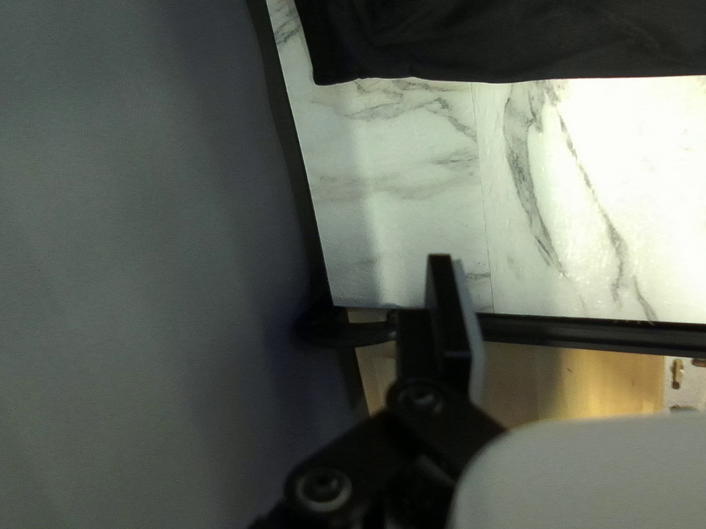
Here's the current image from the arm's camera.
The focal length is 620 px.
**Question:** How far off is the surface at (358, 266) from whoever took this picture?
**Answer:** About 0.57 m

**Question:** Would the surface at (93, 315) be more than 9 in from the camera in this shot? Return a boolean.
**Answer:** True

